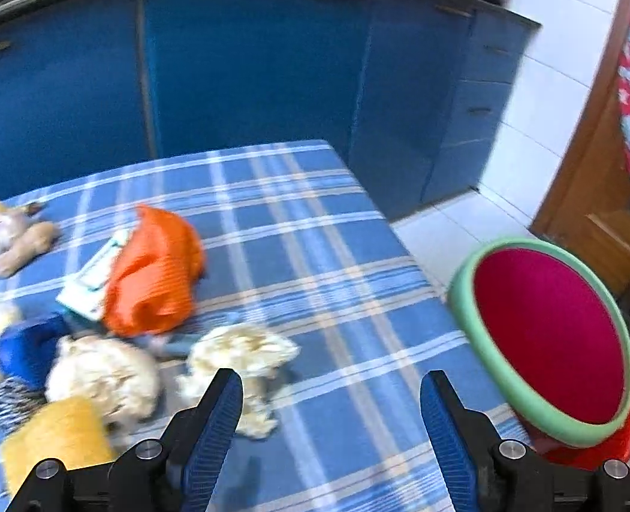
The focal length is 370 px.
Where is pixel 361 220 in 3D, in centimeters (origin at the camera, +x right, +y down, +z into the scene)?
(4.4, -3.4, 35.4)

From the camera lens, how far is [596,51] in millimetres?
821

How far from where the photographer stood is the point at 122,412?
0.18 metres

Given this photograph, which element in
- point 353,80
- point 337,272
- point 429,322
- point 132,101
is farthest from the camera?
point 353,80

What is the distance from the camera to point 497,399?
222 millimetres

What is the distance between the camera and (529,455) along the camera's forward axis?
6.6 centimetres

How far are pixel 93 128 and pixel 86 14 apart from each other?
7.64 inches

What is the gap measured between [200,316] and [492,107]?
1294mm

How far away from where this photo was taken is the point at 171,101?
1.849 feet

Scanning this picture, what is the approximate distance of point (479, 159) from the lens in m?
1.33

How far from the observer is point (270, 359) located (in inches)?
7.71

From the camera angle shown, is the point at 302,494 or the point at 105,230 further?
the point at 105,230

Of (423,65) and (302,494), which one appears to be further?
(423,65)

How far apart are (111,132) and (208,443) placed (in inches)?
23.80

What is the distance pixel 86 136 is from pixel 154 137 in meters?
0.13

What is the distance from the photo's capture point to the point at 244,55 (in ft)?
1.93

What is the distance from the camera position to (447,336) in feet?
0.85

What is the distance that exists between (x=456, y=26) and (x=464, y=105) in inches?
11.87

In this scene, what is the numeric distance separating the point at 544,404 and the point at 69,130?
0.70 meters

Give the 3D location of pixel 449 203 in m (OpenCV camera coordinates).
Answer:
(0.530, -0.213, 1.388)

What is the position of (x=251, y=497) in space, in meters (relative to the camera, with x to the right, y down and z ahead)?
(-0.037, 0.131, 0.169)

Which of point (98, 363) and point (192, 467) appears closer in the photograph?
point (192, 467)

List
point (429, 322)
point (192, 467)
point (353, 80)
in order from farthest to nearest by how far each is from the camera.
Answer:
point (353, 80) > point (429, 322) > point (192, 467)
